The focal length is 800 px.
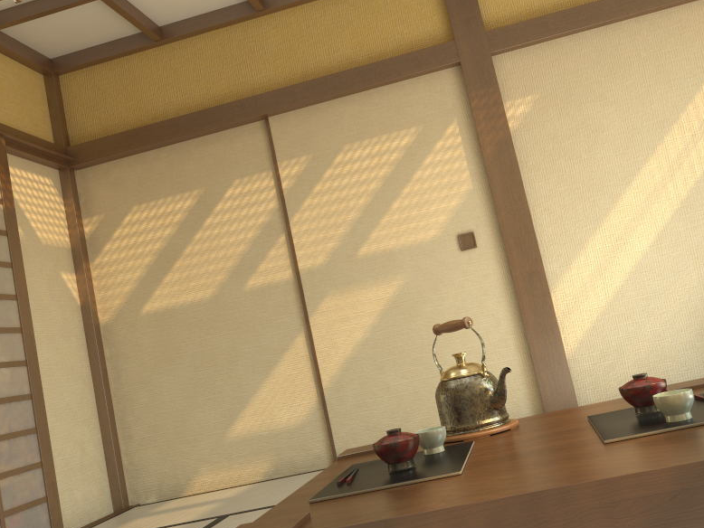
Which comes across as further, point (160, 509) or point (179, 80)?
point (179, 80)

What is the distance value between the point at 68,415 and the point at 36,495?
0.68 metres

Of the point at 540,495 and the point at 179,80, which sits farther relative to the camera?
the point at 179,80

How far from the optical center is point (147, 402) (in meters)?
5.21

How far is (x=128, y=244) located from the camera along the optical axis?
532cm

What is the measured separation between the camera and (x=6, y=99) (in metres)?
4.94

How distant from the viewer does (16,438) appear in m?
4.18

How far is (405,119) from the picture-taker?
16.3ft

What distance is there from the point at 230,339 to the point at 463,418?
3294 mm

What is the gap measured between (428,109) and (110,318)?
2.46 metres

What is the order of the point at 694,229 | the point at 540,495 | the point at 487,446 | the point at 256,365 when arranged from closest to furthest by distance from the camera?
the point at 540,495
the point at 487,446
the point at 694,229
the point at 256,365

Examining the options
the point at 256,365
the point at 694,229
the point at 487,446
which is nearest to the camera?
the point at 487,446

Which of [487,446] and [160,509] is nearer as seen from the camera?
[487,446]

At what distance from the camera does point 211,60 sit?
5.26 metres

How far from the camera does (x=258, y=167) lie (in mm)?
5166

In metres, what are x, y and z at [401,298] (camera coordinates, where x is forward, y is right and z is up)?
(4.88, 0.30, -0.21)

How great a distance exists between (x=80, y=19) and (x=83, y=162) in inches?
36.1

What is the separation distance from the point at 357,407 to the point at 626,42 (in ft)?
8.92

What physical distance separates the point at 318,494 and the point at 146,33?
13.8ft

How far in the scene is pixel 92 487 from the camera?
492cm

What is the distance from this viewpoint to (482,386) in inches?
79.0

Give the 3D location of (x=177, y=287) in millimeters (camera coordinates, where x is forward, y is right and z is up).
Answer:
(5223, -1123, -148)

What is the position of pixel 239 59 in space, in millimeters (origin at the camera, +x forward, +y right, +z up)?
(5219, -735, 1338)
